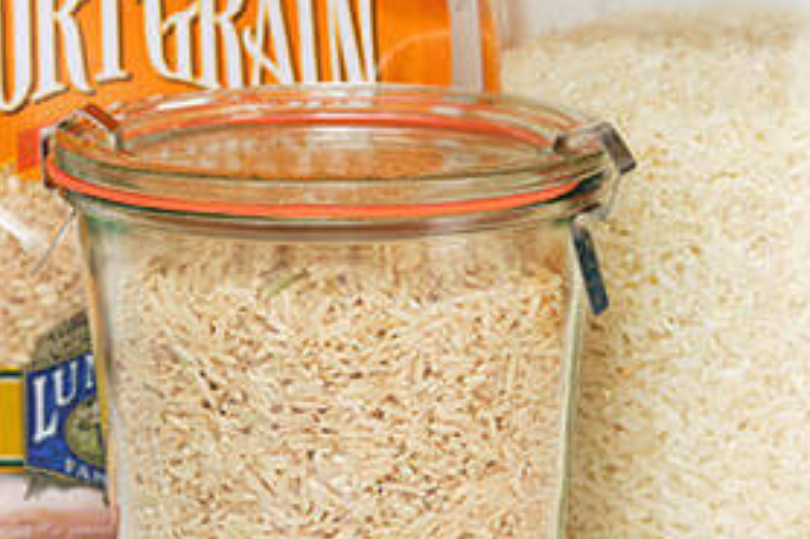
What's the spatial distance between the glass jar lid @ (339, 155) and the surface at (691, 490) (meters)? The distance is about 0.103 m.
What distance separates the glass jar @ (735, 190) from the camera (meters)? The glass jar @ (735, 190) sits about 0.721 m away.
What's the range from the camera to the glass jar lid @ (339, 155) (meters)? Depth: 0.714 m.
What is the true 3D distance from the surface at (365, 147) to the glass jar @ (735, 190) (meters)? Estimated: 0.077 m.
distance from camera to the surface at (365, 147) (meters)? The camera is 0.717 m from the surface at (365, 147).
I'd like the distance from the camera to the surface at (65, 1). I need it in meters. Around 0.785 m.
